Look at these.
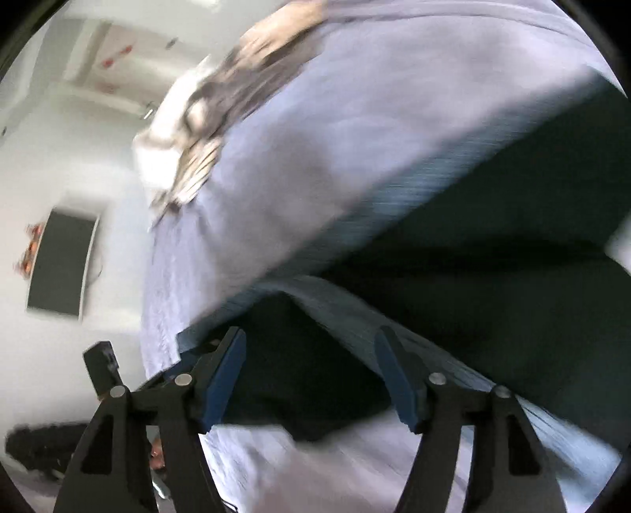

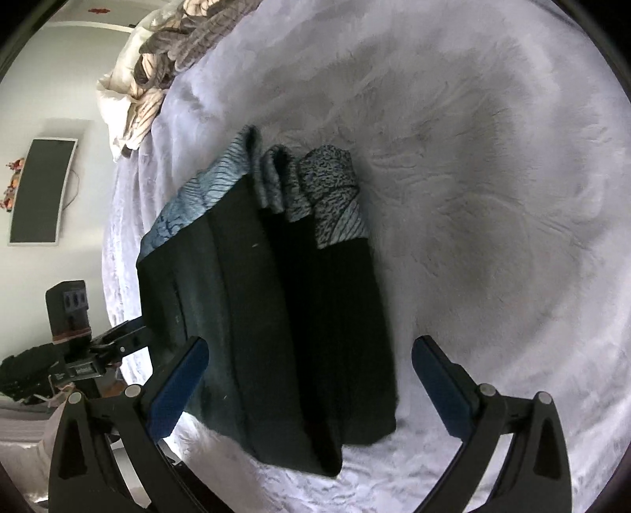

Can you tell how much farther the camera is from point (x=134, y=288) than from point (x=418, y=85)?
29.5 cm.
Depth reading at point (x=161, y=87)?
36.1 cm.
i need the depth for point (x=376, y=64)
10.2 cm.
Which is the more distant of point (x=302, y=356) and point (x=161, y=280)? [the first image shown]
Point (x=161, y=280).
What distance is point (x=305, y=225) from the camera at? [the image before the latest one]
26.5 cm.
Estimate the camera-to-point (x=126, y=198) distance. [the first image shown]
135.3 cm.
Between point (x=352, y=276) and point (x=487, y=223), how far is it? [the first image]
12.5 cm.
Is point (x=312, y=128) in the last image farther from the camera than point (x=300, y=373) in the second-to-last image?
Nope.
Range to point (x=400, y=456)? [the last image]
10.8 cm.
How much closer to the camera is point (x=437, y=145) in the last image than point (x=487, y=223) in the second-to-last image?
5.4 cm.
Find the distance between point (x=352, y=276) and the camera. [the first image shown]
21.5 cm.
